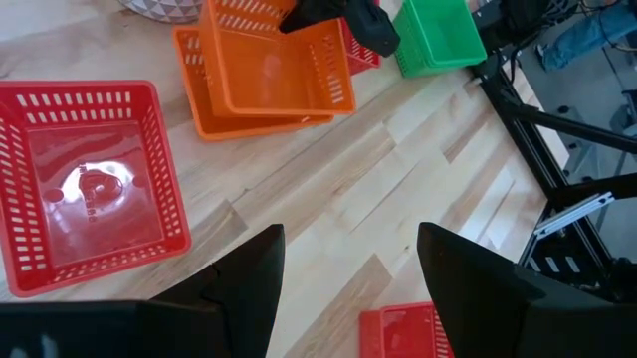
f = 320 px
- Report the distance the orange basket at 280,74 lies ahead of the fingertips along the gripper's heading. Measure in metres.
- 0.317 metres.
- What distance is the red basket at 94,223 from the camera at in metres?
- Roughly 0.283 metres.
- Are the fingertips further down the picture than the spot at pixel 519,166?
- Yes.
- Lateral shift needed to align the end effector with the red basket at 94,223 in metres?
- Probably 0.212 metres left.
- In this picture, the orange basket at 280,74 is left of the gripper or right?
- Hmm, left.
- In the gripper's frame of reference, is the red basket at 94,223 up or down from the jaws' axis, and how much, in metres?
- The up/down move of the end effector in its own frame that lines it up with the red basket at 94,223 is 0.075 metres down.
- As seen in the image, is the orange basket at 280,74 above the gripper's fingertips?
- Yes.
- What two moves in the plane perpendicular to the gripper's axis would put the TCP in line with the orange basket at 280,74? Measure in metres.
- It's 0.062 metres left and 0.046 metres up in the gripper's frame.
